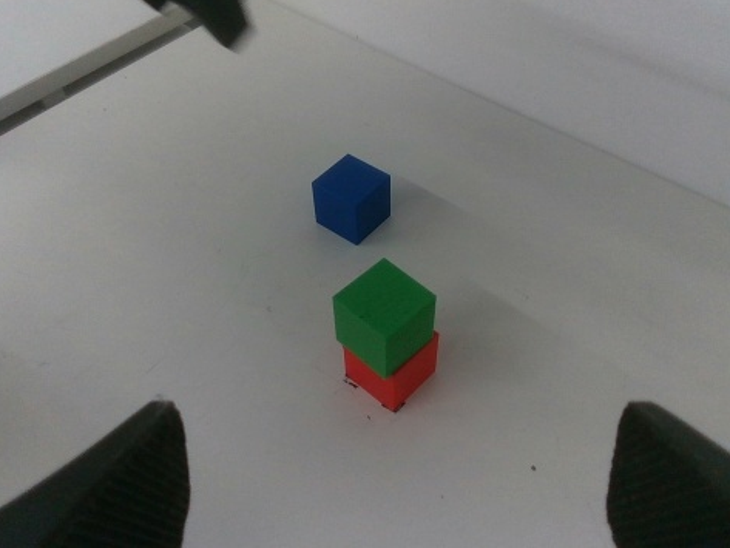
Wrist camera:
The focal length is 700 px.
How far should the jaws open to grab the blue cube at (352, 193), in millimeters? 73 millimeters
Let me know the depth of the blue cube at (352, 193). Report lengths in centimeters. 58.7 centimeters
